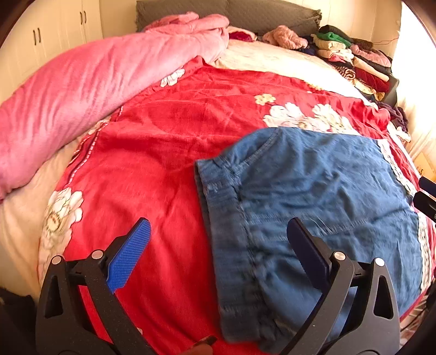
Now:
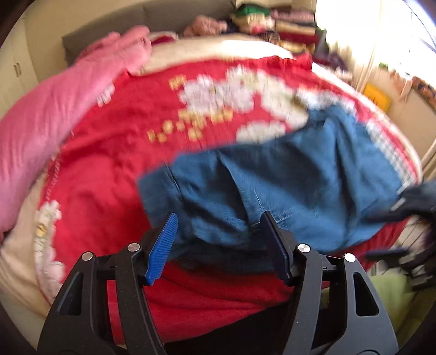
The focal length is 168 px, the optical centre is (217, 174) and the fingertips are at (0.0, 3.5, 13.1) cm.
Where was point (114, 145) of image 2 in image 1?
[172, 154]
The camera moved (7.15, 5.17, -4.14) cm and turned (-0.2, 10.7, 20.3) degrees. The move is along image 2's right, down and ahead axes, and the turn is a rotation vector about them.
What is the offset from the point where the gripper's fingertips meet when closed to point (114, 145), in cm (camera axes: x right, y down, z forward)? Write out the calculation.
Match in image 1: (172, 154)
Lens distortion: too large to triangulate
Depth by eye ≈ 25.6 cm
Right of the camera ≈ -18.3 cm
Down from the camera ≈ -5.1 cm
From the fingertips = (right, down, depth) - fingertips = (-18.3, -5.1, 25.6) - (0.0, 3.5, 13.1) = (-18.3, -8.6, 12.5) cm
Between the fingers? no
